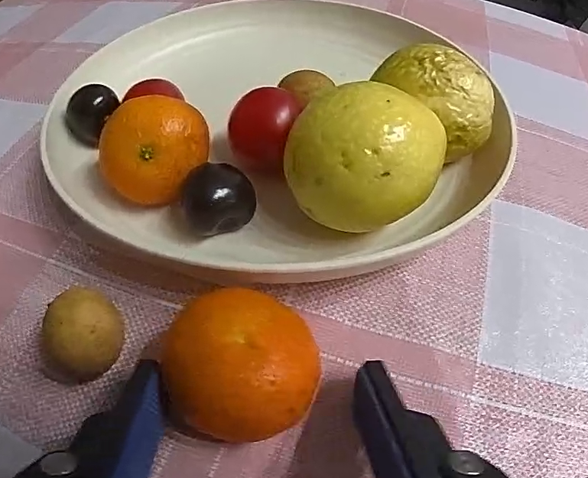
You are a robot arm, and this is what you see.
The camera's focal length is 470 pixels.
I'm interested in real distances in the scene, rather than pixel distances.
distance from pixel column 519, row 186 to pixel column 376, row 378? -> 12.5 cm
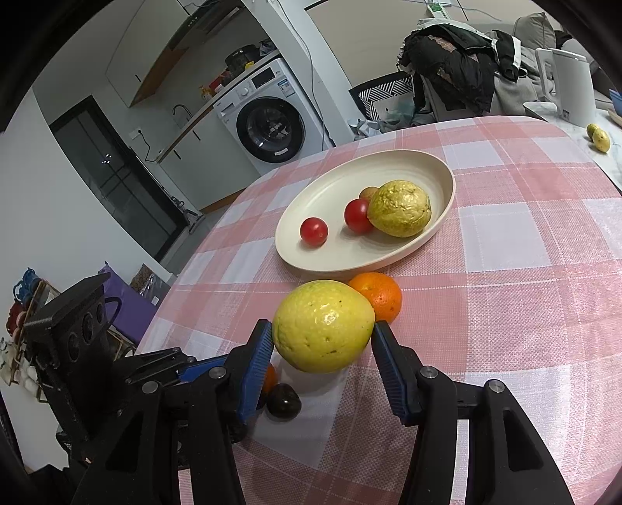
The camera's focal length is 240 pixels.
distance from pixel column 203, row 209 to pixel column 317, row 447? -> 312.6 cm
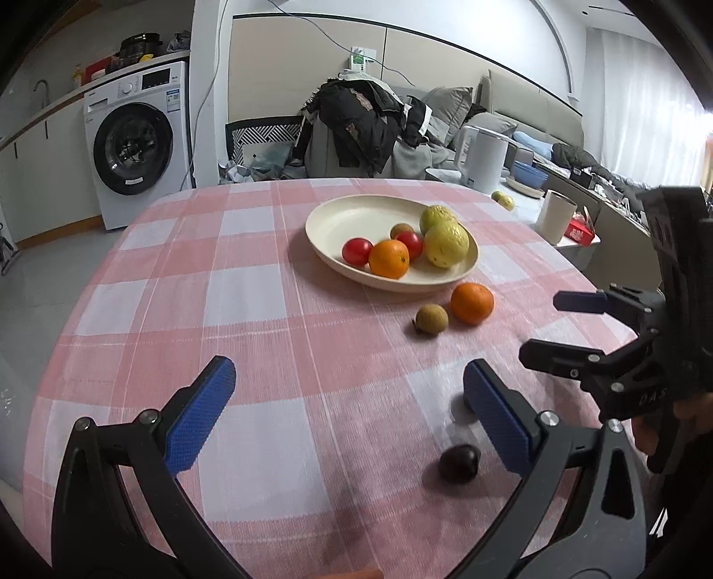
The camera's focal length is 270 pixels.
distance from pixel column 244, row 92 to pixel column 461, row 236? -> 229.7 cm
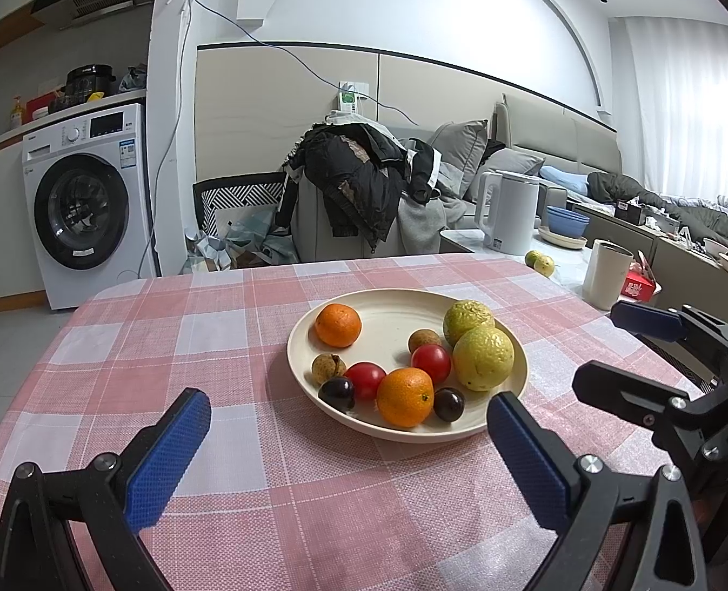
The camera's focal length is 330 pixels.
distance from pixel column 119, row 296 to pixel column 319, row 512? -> 45.5 cm
